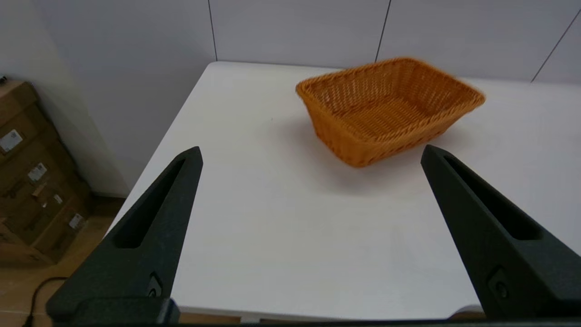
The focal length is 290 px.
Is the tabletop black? No, it is white.
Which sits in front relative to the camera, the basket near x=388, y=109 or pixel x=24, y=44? the basket near x=388, y=109
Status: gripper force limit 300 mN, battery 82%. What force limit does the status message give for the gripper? 300 mN
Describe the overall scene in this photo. A woven orange-brown basket sits on a white table, with pale grey panels behind it. Two dark gripper fingers reach in from the lower left and right. At the left edge, brown cardboard boxes are stacked on the floor.
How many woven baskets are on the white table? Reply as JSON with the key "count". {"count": 1}
